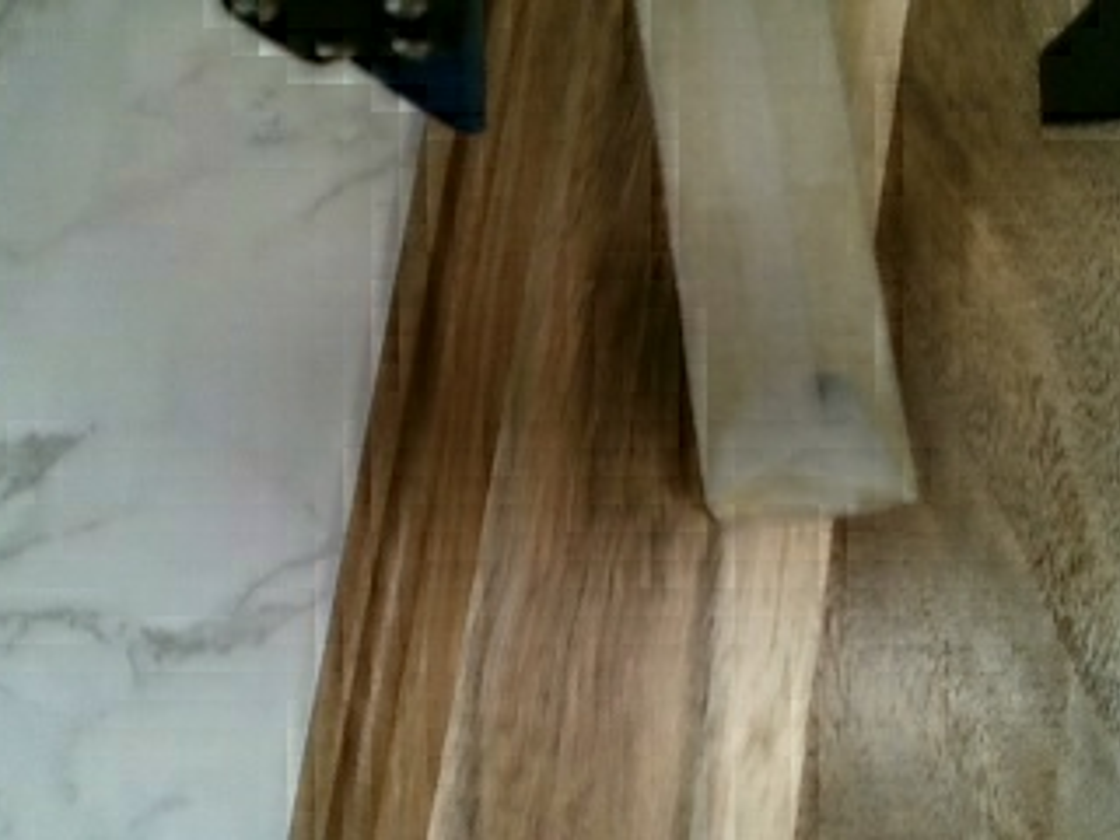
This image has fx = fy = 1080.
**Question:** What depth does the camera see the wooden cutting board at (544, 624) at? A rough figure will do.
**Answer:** 20 centimeters

